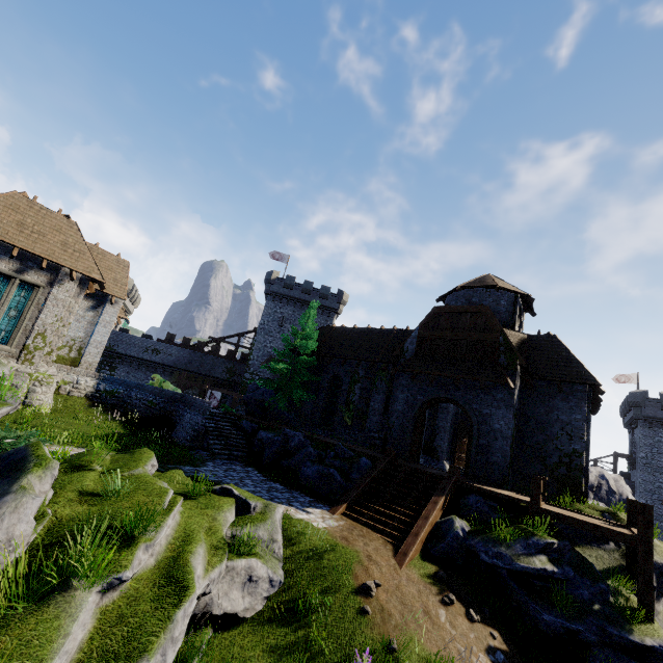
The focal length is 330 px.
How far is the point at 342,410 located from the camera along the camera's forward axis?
81.0 feet

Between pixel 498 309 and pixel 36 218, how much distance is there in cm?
2779

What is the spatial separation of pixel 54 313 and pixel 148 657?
1960 cm

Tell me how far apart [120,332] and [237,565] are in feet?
140

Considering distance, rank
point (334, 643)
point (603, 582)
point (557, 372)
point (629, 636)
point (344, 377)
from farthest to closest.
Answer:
point (344, 377), point (557, 372), point (603, 582), point (629, 636), point (334, 643)

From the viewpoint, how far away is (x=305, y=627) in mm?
7599

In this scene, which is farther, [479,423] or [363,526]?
[479,423]

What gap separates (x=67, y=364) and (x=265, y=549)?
20505 mm

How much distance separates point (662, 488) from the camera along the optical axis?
119ft

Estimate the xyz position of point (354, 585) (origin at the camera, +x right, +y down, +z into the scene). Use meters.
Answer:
(0.62, 6.69, 8.74)

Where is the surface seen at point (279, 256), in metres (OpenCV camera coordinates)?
(-7.60, -10.90, 48.36)

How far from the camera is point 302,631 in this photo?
7509 millimetres

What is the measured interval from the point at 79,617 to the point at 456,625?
873 centimetres

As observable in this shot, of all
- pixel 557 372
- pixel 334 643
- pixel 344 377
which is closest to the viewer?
pixel 334 643

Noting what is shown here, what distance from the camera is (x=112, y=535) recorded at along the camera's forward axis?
20.1 ft

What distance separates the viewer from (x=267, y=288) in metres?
45.5

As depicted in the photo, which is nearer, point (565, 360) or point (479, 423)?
point (479, 423)

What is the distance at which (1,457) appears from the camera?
21.2 feet

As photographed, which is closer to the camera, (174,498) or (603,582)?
(174,498)

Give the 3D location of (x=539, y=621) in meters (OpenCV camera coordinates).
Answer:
(5.94, 8.29, 9.46)

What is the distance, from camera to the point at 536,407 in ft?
59.0

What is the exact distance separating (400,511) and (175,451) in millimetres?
10546

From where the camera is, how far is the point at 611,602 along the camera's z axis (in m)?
10.2
